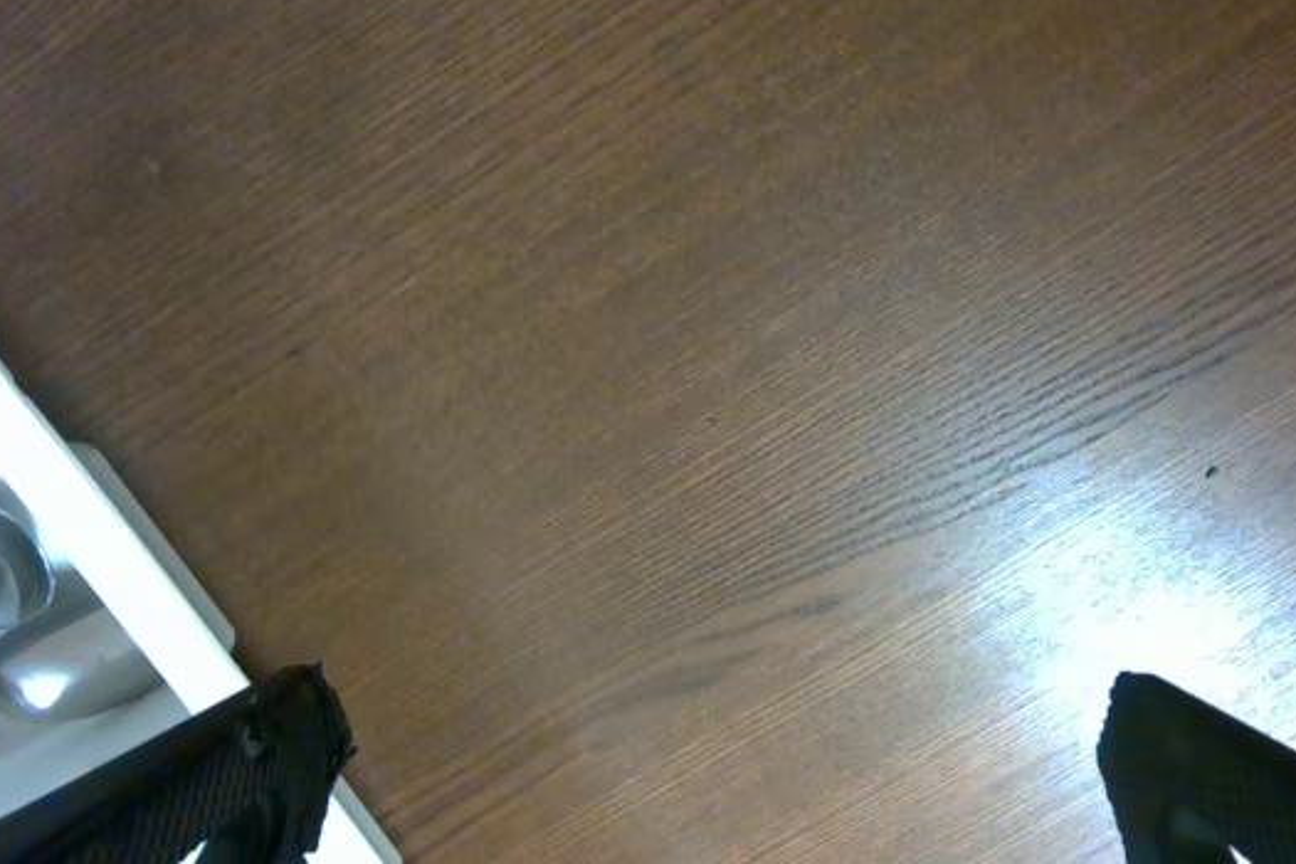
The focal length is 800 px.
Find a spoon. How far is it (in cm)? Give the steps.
Location: (65, 667)
Endpoints: (13, 631), (58, 721)
Span in pixels = sqrt((58 - 13)^2 + (721 - 631)^2) = 101 px
True span ≈ 3.2 cm
Distance from the camera = focal length * true span / span in pixels = 800 * 3.2 / 101 = 25.3 cm
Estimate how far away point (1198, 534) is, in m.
0.286
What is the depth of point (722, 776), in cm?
29.3
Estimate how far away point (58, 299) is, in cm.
24.3
